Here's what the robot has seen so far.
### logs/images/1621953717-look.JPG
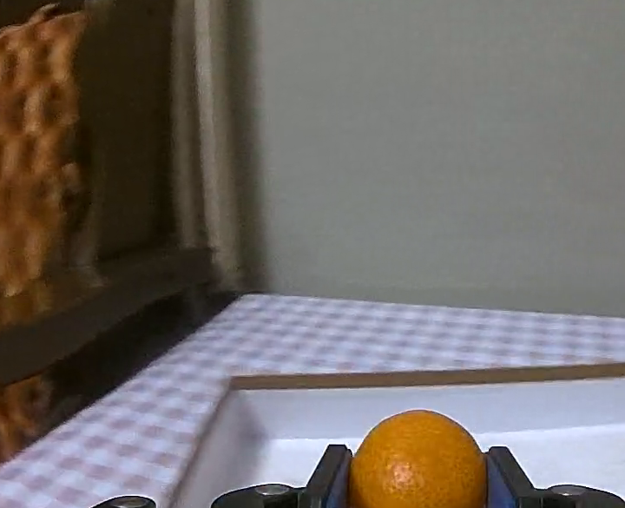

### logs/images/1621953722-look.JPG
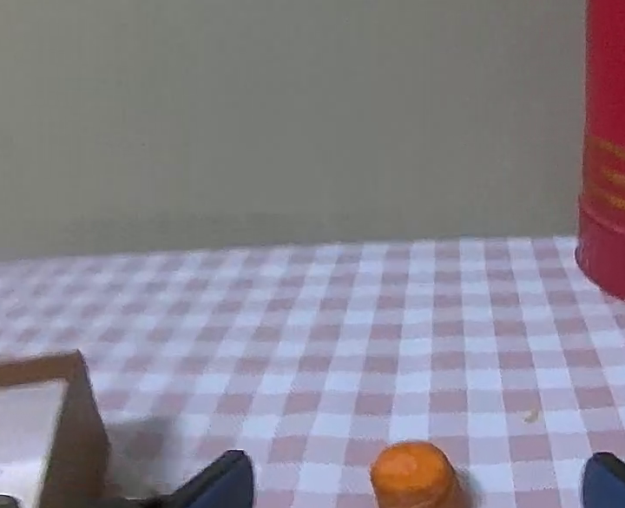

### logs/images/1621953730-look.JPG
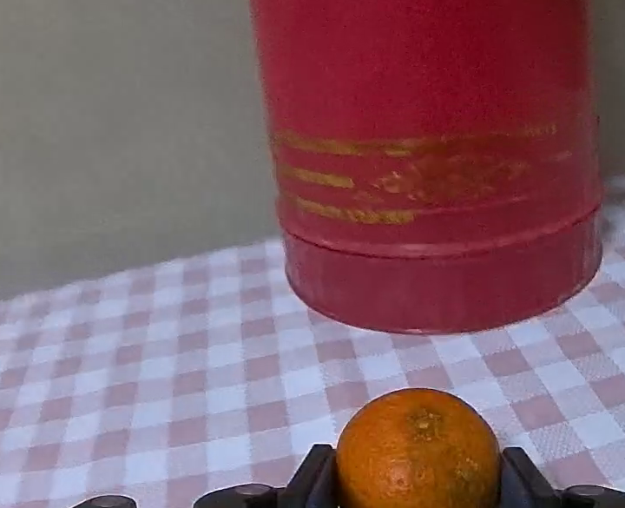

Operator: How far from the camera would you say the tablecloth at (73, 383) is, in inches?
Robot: 9.9
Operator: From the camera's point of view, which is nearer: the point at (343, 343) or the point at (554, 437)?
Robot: point at (554, 437)
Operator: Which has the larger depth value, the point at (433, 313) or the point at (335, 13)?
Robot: point at (433, 313)
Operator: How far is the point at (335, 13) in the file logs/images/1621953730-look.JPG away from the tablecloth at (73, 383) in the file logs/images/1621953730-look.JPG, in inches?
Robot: 6.9
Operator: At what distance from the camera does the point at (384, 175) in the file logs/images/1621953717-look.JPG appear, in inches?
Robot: 28.4
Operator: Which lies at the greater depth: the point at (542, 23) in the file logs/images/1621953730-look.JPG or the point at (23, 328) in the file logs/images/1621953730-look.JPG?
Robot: point at (23, 328) in the file logs/images/1621953730-look.JPG
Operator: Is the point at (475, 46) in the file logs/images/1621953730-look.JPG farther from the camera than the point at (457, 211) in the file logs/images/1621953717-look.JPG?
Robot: no
